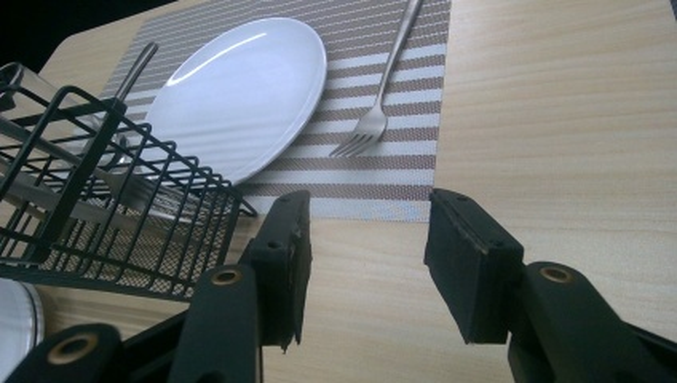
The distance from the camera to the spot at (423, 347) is 18 cm.
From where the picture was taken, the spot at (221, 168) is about 30 cm away.
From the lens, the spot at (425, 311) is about 19 cm away.
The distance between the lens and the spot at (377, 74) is 28 cm.
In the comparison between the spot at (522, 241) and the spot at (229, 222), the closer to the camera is the spot at (522, 241).
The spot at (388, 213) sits 22 cm from the camera.
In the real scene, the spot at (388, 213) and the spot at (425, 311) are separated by 6 cm, point to point.
